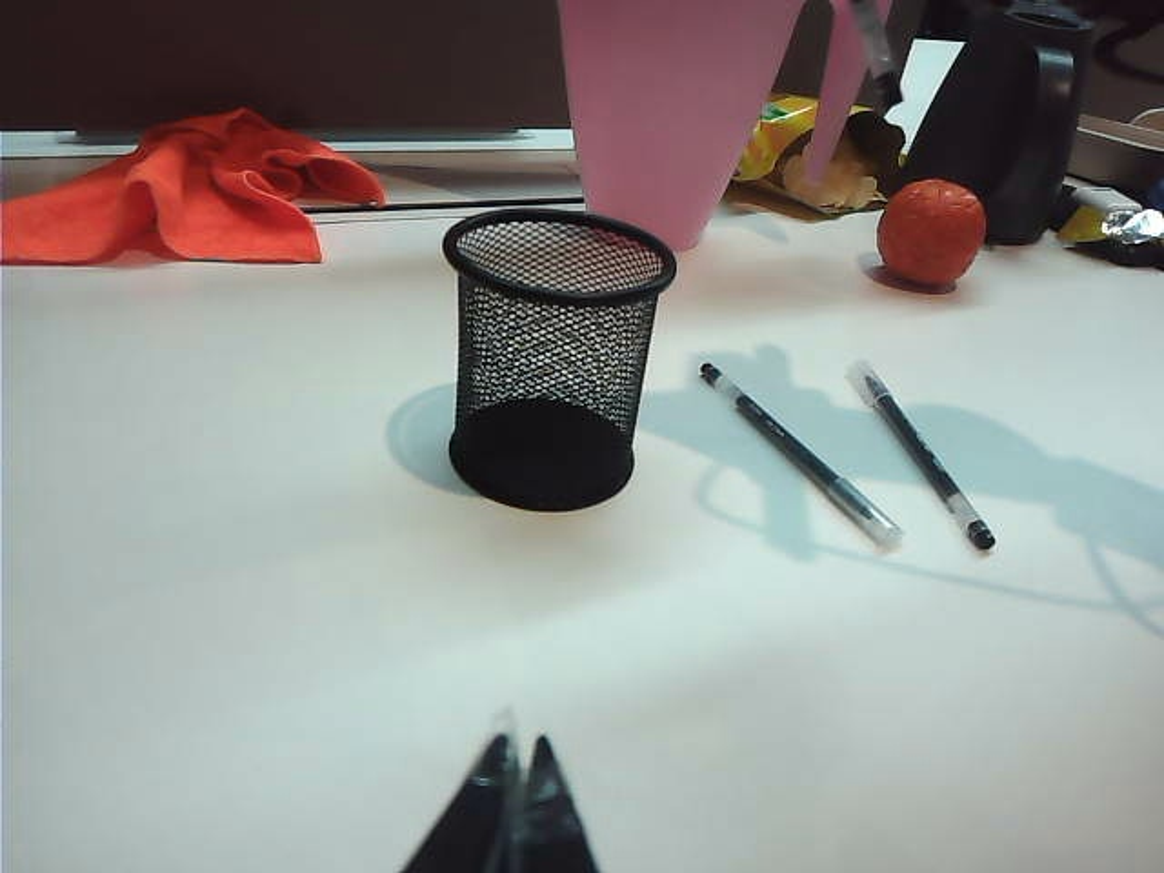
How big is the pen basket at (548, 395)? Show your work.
Real size ≈ 12.3 cm
Edge pixels: (560, 211), (560, 510)
Size in the image = 510 - 211 = 299 px
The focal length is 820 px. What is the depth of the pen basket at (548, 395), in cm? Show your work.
Distance from the camera = focal length * real size / size in the image = 820 * 12.3 / 299 = 33.7 cm
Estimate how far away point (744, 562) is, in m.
0.330
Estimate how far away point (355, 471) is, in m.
0.348
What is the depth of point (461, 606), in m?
0.292
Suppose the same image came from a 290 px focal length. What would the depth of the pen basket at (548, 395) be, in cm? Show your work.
Distance from the camera = focal length * real size / size in the image = 290 * 12.3 / 299 = 11.9 cm
